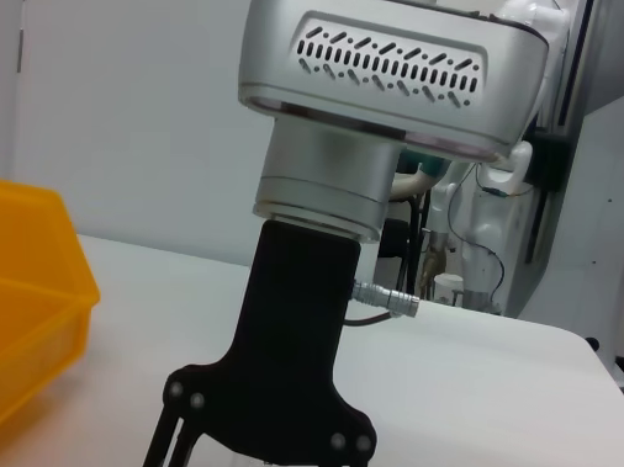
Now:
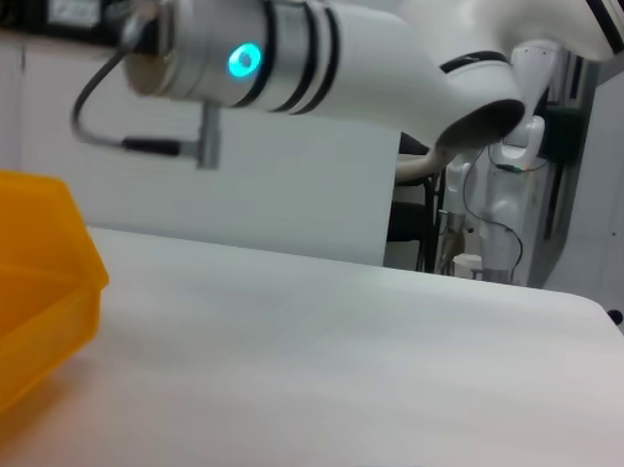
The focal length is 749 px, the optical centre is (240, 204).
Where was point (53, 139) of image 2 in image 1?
[46, 143]
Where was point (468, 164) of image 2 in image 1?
[453, 184]
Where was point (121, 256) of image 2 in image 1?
[109, 267]
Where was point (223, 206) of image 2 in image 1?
[215, 220]
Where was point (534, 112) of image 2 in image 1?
[522, 138]
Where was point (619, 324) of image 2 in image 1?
[597, 352]
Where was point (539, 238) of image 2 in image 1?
[520, 262]
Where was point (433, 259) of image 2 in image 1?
[414, 276]
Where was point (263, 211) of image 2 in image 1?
[254, 227]
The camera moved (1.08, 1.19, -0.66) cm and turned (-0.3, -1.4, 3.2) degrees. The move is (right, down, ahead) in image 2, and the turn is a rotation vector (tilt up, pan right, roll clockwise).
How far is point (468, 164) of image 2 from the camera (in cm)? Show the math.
Match in image 1: (453, 184)
Lens distortion: small
Corrected for the turn = (453, 184) rotated by (0.3, 1.4, -3.2) degrees = (471, 167)
Disparity in x = 471 − 468 = 3 px, too small to triangulate
Depth by eye ≈ 208.0 cm
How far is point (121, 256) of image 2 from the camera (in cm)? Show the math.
Match in image 1: (109, 267)
Lens distortion: small
Corrected for the turn = (109, 267) rotated by (0.3, 1.4, -3.2) degrees = (131, 269)
Disparity in y = 269 − 256 = 13 px
Pixels from centre = 269 − 204 = 65 px
Depth = (focal length × move down − pixels from centre × move ahead) / disparity = (749 × 1.19 − 65 × (-0.66)) / 13 = (891.31 − (-42.9)) / 13 = 934.21 / 13 = 71.9 cm
